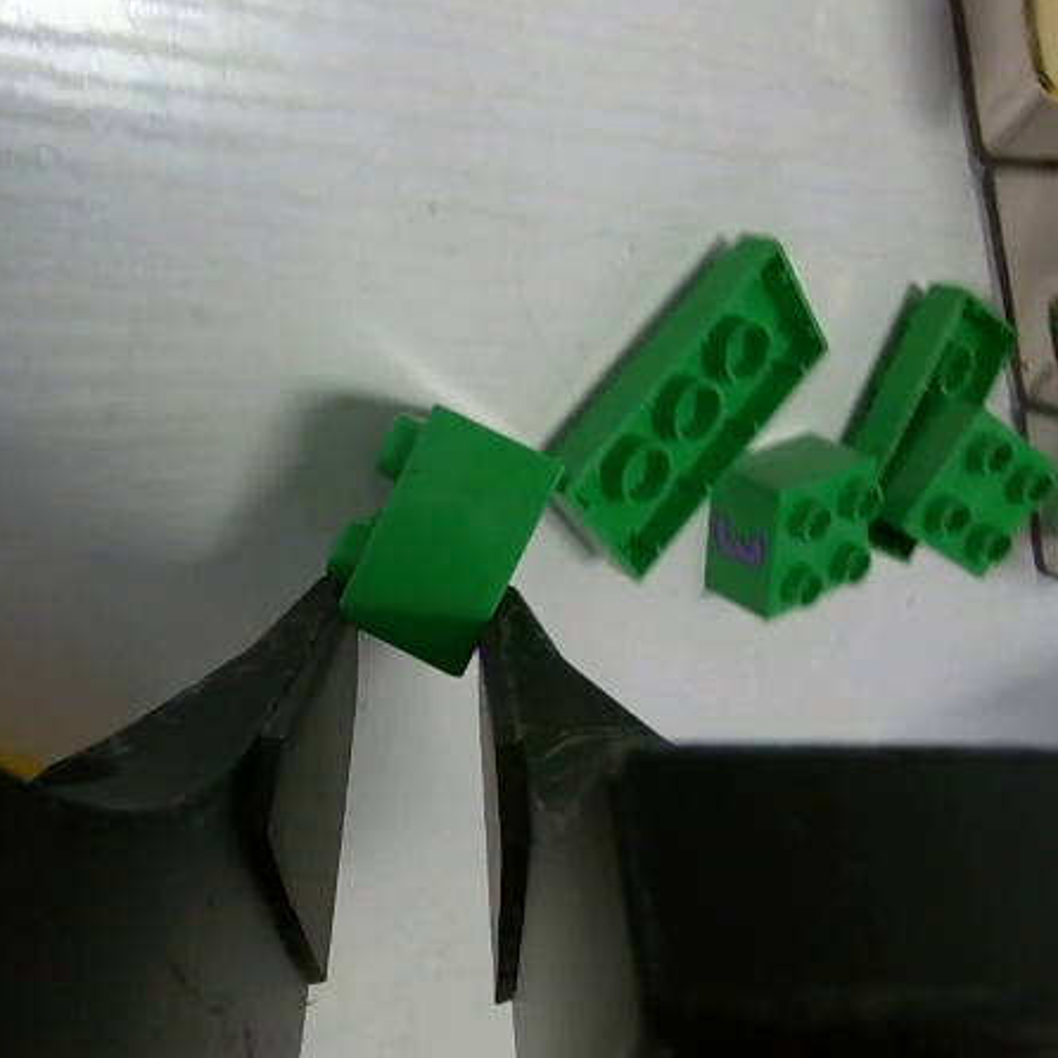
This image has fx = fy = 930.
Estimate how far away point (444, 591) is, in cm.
12.5
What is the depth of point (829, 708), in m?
0.266
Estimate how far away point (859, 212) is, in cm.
20.1
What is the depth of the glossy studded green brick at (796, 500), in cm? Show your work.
Physical size ≈ 4.0 cm
Edges: (788, 610), (802, 435)
Apparent size = √((802 - 788)² + (610 - 435)²) = 176 px
Depth = focal length · physical size / apparent size = 930 · 4.0 / 176 = 21.1 cm
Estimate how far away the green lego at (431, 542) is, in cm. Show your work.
Physical size ≈ 3.1 cm
Edges: (386, 638), (486, 428)
Apparent size = √((486 - 386)² + (638 - 428)²) = 233 px
Depth = focal length · physical size / apparent size = 930 · 3.1 / 233 = 12.4 cm
